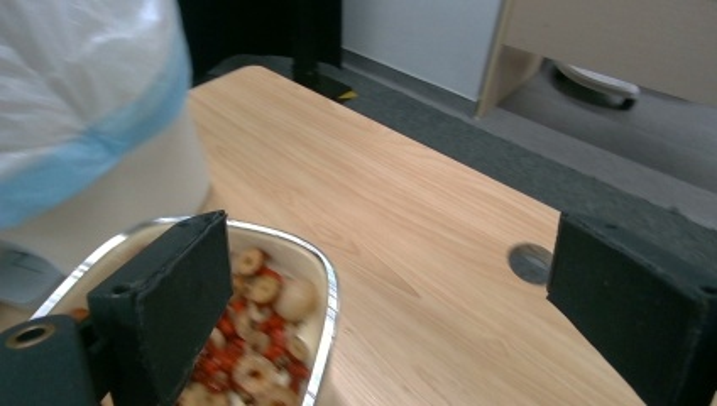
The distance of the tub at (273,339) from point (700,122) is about 2.06 meters.
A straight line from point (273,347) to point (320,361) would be 0.04 meters long.
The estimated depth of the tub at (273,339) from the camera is 0.19 meters.
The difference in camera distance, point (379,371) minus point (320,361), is 0.12 meters.
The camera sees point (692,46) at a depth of 1.02 meters.
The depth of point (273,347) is 0.19 meters.
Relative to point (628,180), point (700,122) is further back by 0.24 meters.
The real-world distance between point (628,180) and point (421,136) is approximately 0.76 meters.
